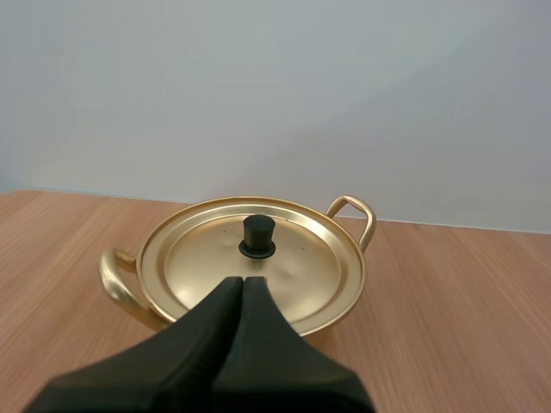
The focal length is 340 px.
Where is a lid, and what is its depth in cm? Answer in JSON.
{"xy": [281, 241], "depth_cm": 26.5}
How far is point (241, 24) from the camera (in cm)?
33.5
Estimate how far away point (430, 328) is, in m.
0.294
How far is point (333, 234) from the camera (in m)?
0.282
